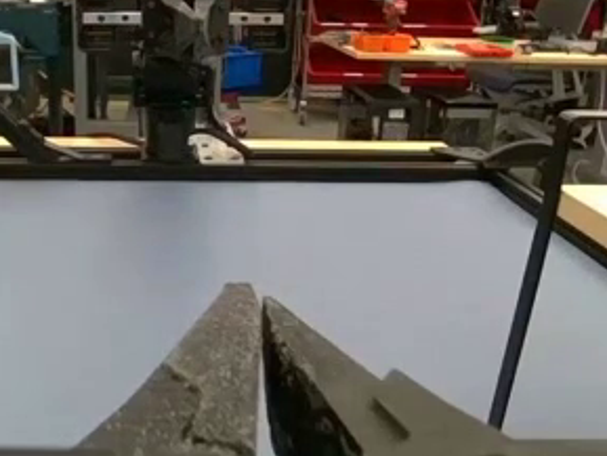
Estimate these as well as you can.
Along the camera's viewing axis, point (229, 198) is 28 in out.
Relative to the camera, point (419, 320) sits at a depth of 20 in.
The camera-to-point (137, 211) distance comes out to 26 in.
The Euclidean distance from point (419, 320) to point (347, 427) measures 17 in.
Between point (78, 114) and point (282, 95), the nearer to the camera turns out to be point (78, 114).
